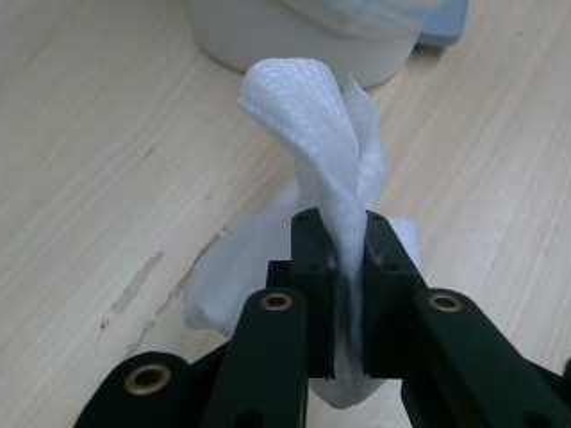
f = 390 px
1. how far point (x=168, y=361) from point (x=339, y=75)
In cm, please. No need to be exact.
approximately 26 cm
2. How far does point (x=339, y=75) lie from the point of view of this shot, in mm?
approximately 278 mm
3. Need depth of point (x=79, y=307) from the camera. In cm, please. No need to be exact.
approximately 24 cm
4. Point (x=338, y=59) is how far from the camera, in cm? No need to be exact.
approximately 26 cm
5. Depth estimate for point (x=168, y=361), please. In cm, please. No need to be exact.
approximately 6 cm
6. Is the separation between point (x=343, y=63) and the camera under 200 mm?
no
